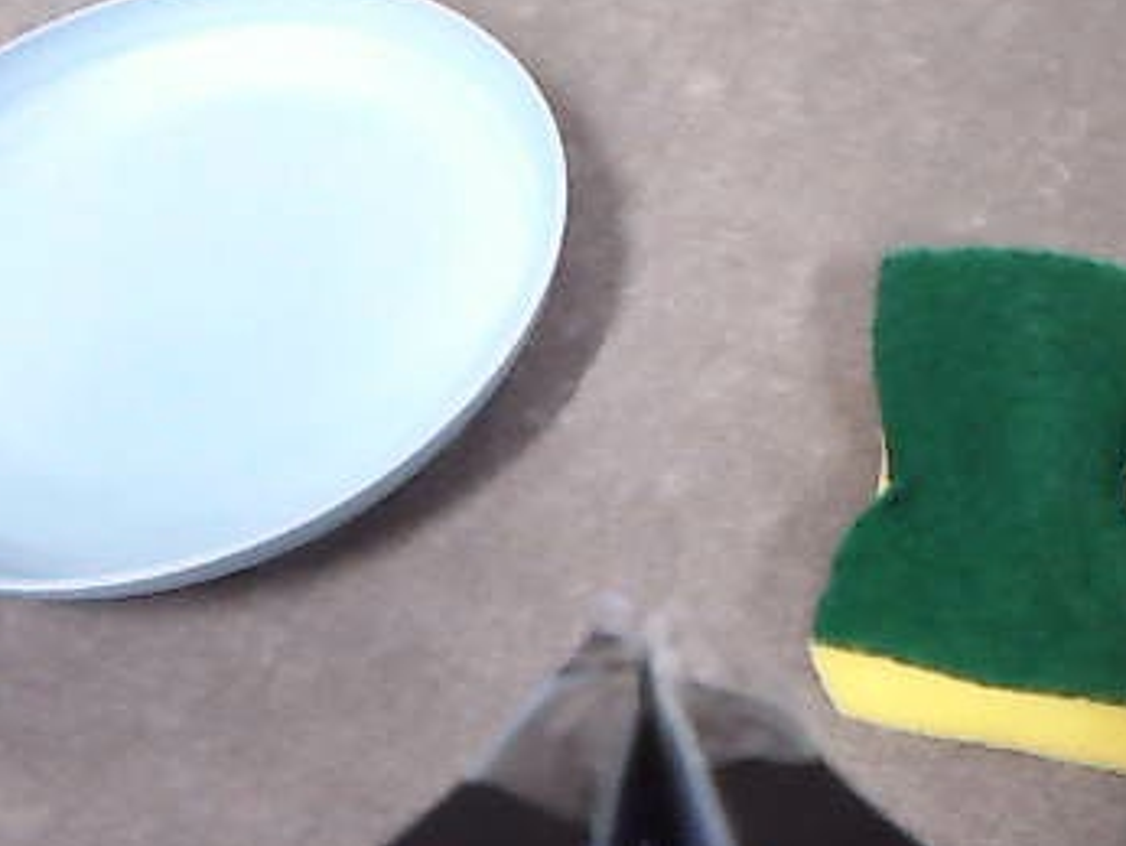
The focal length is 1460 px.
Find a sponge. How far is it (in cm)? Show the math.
Pixel: (1013, 505)
Endpoints: (986, 746), (1077, 260)
Size in pixels = sqrt((1077 - 986)^2 + (746 - 260)^2) = 494 px
Actual size ≈ 10.3 cm
Depth = focal length * actual size / size in pixels = 1460 * 10.3 / 494 = 30.4 cm
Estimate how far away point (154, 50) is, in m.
0.425
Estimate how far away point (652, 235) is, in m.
0.381
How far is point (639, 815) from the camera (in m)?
0.113
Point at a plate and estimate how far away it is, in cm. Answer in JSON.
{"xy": [170, 274], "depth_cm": 38.6}
